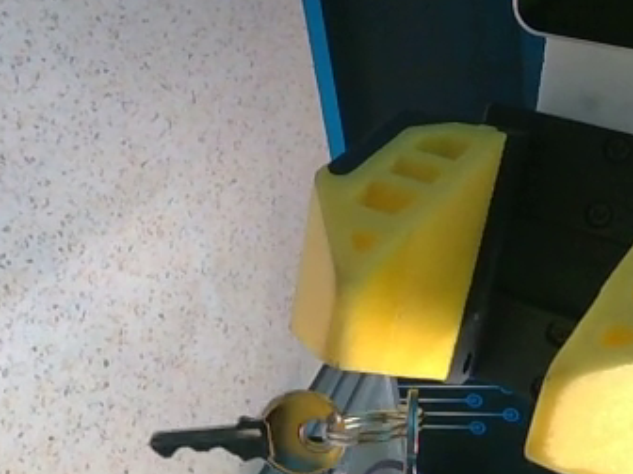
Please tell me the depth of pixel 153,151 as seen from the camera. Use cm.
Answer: 40.9 cm.
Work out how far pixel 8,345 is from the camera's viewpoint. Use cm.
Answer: 31.0 cm.
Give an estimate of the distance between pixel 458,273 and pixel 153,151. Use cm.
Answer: 28.8 cm.
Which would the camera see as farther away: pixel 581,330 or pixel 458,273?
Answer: Pixel 458,273.
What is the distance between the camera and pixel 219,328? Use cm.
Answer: 46.5 cm.
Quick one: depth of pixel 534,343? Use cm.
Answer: 17.2 cm.
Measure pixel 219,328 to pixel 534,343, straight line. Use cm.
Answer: 31.5 cm.
